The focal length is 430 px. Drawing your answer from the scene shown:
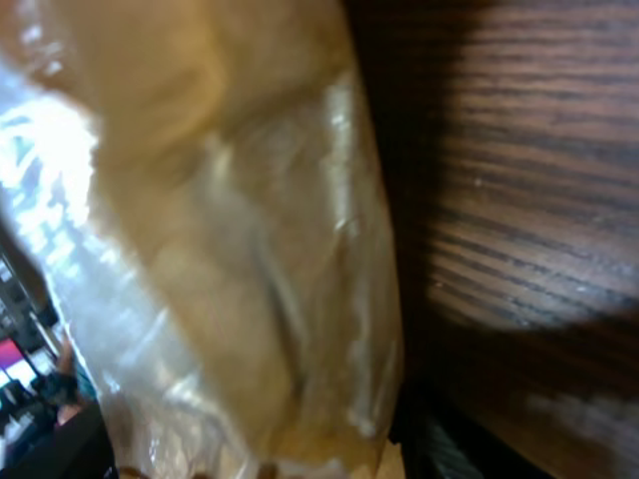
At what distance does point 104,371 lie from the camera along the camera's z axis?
0.239 ft

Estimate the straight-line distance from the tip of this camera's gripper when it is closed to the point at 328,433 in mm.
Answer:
20

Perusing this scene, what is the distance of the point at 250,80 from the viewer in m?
0.064

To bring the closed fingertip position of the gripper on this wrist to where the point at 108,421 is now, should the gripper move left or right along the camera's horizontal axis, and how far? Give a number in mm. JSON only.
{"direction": "left", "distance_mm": 28}

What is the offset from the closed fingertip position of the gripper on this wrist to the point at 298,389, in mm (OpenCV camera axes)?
(4, -9, -21)

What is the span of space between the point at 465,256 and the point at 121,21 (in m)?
0.064

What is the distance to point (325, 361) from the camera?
7.5 centimetres

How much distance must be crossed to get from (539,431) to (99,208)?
3.31 inches

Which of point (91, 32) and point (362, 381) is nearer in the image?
point (91, 32)

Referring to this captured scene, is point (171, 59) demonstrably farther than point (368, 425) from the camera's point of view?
No

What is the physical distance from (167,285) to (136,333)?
0.011 metres

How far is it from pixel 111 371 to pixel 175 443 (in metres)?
0.017

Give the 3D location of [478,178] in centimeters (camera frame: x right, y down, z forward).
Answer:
(2.3, -0.9, 6.5)

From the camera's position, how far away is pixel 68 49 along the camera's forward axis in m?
0.059

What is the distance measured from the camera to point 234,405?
69 millimetres

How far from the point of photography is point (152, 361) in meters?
0.069

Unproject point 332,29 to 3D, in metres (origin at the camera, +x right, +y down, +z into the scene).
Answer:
(0.002, -0.032, 0.066)

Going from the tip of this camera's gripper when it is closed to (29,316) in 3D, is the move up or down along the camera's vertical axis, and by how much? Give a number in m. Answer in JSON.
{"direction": "down", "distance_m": 0.050}

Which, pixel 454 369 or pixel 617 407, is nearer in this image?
pixel 617 407

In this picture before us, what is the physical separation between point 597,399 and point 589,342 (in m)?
0.011

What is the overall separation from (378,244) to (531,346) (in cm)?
3.0

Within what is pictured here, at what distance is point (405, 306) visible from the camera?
0.089 m

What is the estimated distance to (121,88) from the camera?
6.1 cm

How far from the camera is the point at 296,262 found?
0.231 ft

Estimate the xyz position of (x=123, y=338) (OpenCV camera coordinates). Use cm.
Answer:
(-3.3, 1.7, 6.9)
